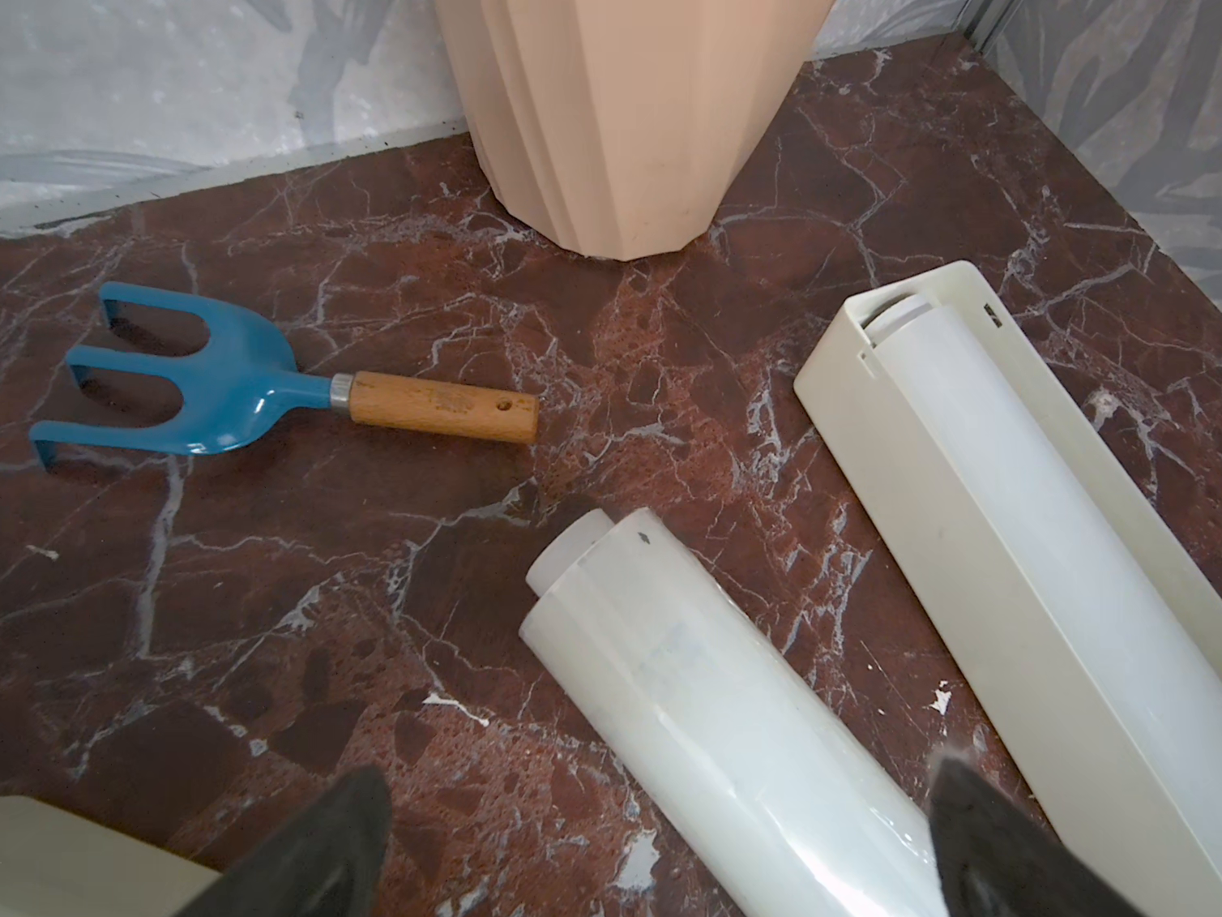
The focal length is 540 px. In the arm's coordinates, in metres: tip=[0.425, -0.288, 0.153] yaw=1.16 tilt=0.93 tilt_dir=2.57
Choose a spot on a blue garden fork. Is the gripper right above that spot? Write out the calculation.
Blue garden fork: pixel (239, 379)
Going straight down, the gripper lands at: (585, 777)
Offset right in the image ~ -0.155 m
Offset up in the image ~ 0.142 m
Image right, in the arm's axes = (cos(yaw), sin(yaw)) = (cos(1.16), sin(1.16)) = (0.399, 0.917)
Image up, in the arm's axes = (-sin(yaw), cos(yaw)) = (-0.917, 0.399)
Move = offset right * image right + offset up * image up = -0.155 * (0.399, 0.917) + 0.142 * (-0.917, 0.399) = (-0.192, -0.085) m
Goal = tip + move = (0.425, -0.288) + (-0.192, -0.085) = (0.233, -0.373) m
Distance to move = sqrt((-0.192)**2 + (-0.085)**2) = 0.210 m
Lined up (within 0.02 m)? 0.210 >= 0.02, so no
